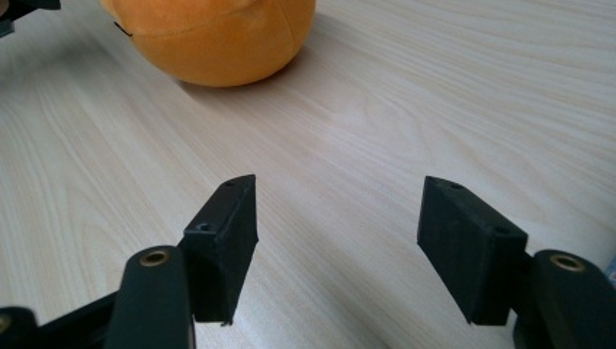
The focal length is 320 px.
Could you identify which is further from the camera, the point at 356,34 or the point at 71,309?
the point at 356,34

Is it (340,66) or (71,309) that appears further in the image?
(340,66)

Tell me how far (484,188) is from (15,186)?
30.6 cm

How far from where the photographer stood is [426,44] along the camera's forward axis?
23.0 cm

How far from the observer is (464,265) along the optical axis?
76 mm

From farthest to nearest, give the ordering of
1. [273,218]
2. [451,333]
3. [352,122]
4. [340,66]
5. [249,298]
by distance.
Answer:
[340,66], [352,122], [273,218], [249,298], [451,333]

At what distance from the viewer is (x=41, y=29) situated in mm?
378

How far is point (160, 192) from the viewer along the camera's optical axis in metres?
0.196

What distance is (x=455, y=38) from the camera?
0.228m

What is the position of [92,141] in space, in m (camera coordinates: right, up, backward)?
(-0.163, 0.025, -0.238)

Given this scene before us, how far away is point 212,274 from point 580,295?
70 mm

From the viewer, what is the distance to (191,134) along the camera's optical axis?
222mm

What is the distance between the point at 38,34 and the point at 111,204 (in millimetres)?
319

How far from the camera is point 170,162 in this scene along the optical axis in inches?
8.27

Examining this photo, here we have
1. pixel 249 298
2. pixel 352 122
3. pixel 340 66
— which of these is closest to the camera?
pixel 249 298

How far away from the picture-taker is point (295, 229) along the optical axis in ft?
0.540

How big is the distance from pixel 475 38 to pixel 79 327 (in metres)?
0.263

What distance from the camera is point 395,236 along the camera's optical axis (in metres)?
0.153

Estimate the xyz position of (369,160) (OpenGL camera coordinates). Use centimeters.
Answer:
(3.5, 0.8, -18.1)

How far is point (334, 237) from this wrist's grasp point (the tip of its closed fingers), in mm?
52

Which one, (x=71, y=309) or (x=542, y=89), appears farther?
(x=542, y=89)

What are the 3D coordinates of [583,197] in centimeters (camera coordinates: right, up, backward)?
(12.9, -1.1, -14.6)

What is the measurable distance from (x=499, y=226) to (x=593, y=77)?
0.184 m

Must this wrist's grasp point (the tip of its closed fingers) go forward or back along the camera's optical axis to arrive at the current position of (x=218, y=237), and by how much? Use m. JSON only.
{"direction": "back", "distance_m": 0.043}

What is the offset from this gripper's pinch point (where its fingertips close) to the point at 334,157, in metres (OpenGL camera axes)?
(0.007, 0.016, -0.074)

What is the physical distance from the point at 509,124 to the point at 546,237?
0.224 ft

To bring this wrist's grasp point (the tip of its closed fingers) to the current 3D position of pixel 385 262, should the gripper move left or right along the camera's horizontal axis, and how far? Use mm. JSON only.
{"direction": "right", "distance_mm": 27}
